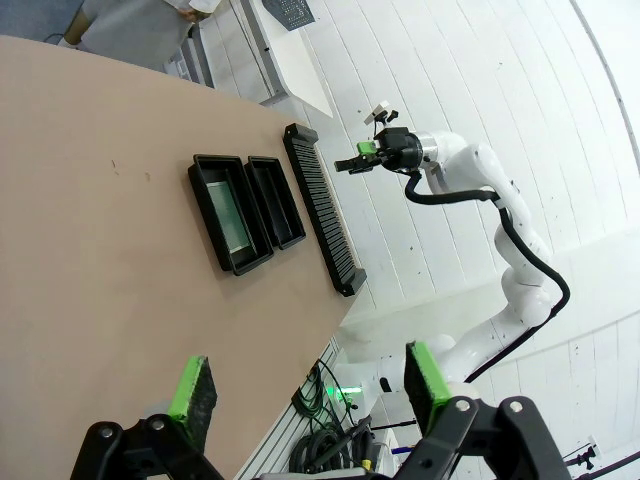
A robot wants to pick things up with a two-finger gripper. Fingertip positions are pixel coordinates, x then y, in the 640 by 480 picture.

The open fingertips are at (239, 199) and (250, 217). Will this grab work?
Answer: No

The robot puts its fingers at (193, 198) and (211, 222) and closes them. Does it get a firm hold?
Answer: No

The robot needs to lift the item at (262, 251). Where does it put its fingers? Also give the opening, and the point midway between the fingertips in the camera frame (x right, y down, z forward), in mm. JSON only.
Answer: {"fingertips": [[223, 152], [225, 183]], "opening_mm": 64, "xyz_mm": [-163, -133, 598]}

